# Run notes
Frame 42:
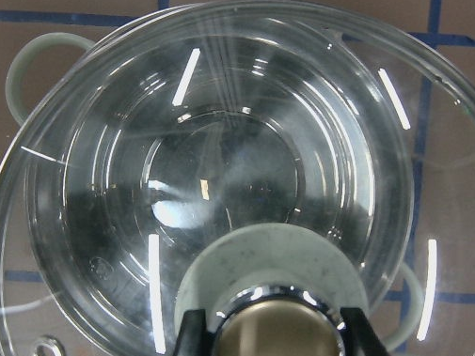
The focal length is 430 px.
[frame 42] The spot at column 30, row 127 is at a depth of 17.9 centimetres.
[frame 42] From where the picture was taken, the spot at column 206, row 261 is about 14.8 centimetres away.
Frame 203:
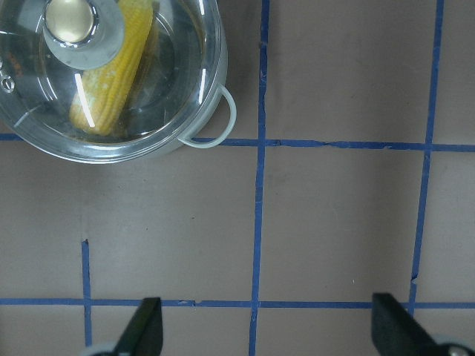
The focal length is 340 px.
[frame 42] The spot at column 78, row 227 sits 21.4 centimetres from the camera.
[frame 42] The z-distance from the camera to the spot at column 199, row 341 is 13.4 centimetres.
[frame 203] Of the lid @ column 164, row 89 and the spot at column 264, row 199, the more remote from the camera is the spot at column 264, row 199.
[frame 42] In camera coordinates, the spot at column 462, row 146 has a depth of 39.5 centimetres.
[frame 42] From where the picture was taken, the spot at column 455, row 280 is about 40.7 centimetres away.
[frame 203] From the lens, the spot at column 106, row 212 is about 48.2 centimetres away.
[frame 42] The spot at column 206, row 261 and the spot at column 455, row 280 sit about 34.4 centimetres from each other.
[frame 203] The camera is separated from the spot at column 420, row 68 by 47.0 centimetres.
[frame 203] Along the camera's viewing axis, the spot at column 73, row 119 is 38.2 centimetres out.
